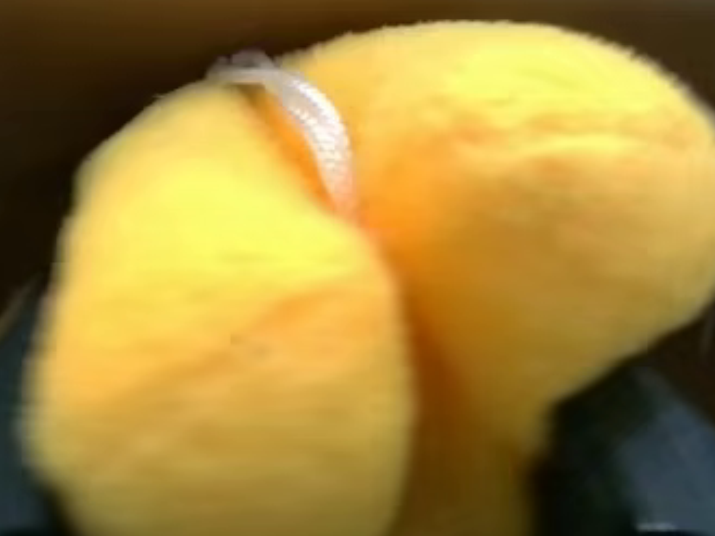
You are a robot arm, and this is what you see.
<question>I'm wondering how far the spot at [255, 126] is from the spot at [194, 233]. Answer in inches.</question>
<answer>Around 0.7 inches, point to point.</answer>
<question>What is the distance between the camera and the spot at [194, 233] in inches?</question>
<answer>Estimated at 2.4 inches.</answer>
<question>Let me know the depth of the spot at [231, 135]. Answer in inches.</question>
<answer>Looks like 2.9 inches.</answer>
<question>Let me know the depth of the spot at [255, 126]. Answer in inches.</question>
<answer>The depth is 2.9 inches.</answer>
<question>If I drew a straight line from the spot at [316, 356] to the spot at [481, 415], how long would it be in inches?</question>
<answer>0.7 inches or so.</answer>
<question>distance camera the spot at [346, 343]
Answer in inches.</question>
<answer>Depth: 2.4 inches.</answer>
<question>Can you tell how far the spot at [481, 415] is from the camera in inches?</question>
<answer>The depth is 2.8 inches.</answer>
